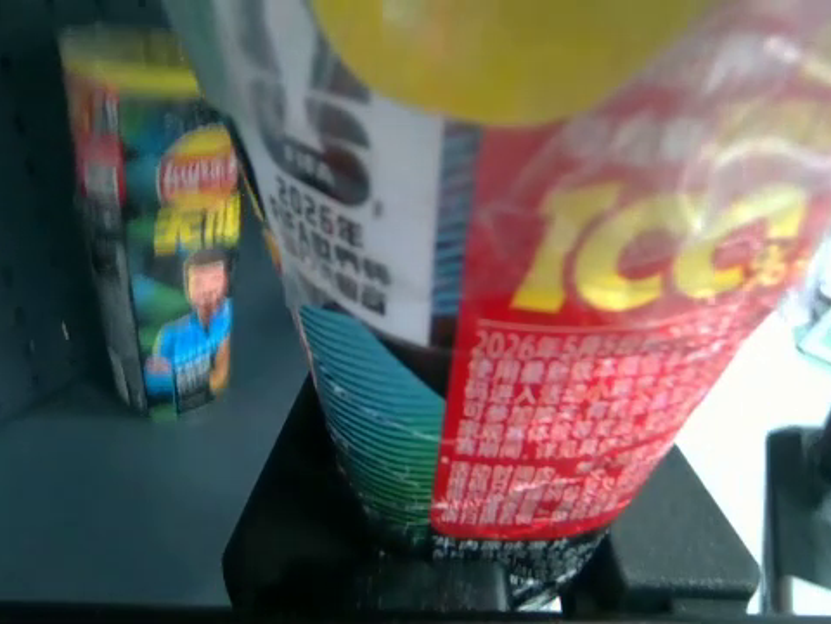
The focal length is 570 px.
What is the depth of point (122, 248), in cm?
26.6
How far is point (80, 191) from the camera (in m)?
0.25
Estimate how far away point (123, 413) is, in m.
0.34
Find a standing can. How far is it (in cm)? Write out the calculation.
Pixel: (168, 260)
Opposite edges: (83, 228), (241, 210)
Span in pixels = √((241 − 83)² + (228 − 210)²) = 159 px
Real span ≈ 7.3 cm
Distance from the camera = focal length × real span ÷ span in pixels = 570 × 7.3 ÷ 159 = 26.2 cm
